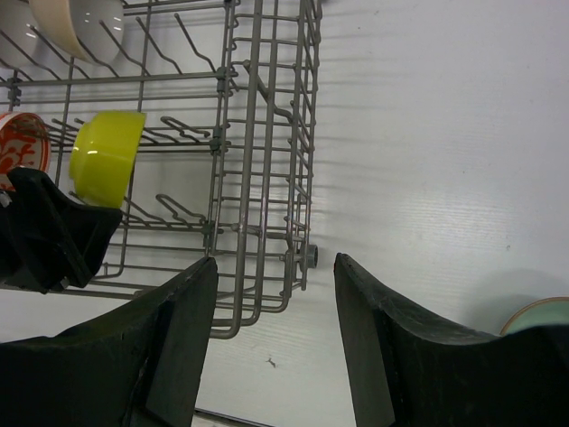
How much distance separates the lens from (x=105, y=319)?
0.084 m

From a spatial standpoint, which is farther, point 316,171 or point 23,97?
point 23,97

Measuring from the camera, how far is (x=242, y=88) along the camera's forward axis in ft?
1.425

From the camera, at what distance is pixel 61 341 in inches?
2.52

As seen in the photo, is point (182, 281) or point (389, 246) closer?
point (182, 281)

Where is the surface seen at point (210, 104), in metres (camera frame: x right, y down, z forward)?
(-0.092, -0.137, 0.448)

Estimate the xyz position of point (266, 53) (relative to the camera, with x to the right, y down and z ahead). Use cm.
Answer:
(-2.2, -19.6, 43.7)

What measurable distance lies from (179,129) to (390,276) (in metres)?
0.311

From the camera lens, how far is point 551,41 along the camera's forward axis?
385 millimetres

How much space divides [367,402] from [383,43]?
1.408 feet

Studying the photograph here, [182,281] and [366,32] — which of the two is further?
[366,32]

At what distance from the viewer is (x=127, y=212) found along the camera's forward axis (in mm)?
452

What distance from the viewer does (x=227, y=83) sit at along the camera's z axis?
0.428 metres

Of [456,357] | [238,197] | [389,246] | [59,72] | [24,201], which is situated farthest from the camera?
[59,72]

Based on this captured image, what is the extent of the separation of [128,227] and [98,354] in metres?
0.425

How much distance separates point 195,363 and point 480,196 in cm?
37.2

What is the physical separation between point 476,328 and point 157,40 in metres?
0.521

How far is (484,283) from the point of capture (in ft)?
1.239

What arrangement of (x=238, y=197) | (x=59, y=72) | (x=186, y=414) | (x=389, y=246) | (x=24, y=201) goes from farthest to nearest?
(x=59, y=72)
(x=238, y=197)
(x=389, y=246)
(x=24, y=201)
(x=186, y=414)

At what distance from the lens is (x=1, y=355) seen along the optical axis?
0.042 m

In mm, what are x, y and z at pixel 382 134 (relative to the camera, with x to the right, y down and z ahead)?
(114, -92, 416)

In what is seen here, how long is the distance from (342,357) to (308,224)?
0.156 m

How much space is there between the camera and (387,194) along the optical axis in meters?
0.408
